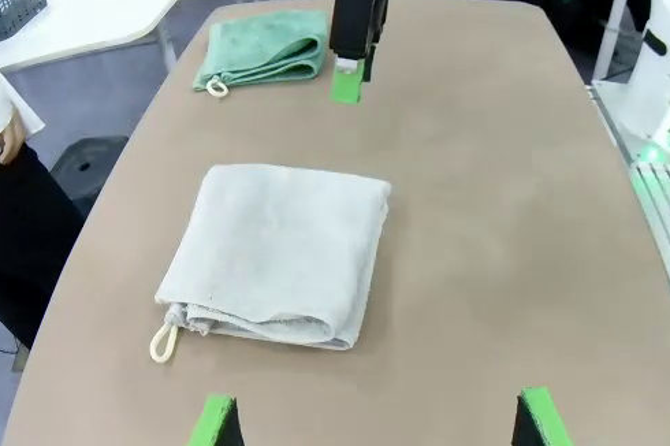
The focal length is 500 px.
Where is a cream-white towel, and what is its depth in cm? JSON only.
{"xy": [276, 253], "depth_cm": 42.3}
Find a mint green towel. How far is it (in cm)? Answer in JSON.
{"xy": [267, 47], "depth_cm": 64.3}
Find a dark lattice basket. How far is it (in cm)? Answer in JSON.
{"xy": [3, 2], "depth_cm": 85.6}
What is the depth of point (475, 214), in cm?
47.0
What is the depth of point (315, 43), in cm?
63.2
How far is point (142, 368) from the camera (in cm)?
37.4
